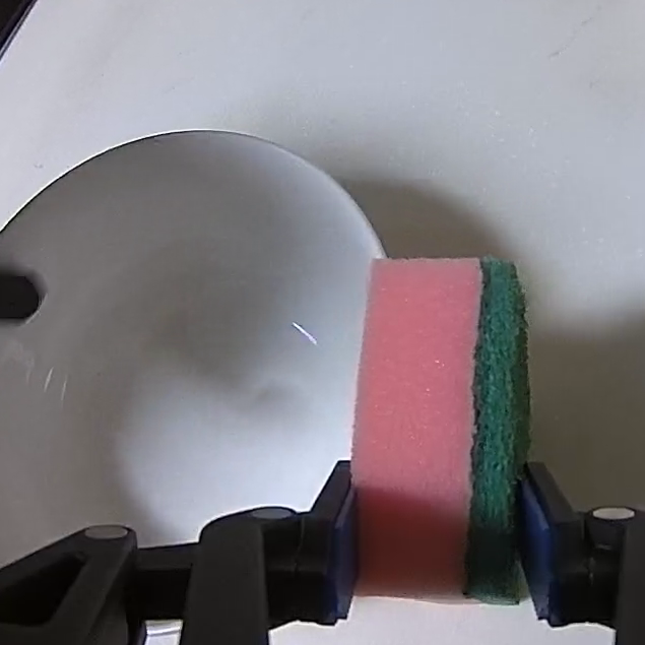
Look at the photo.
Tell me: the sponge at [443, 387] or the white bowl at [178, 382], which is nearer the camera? the sponge
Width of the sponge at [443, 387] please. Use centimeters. 3.1 centimeters
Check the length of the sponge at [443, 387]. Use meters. 0.064 meters
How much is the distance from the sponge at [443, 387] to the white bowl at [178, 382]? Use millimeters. 166 millimeters
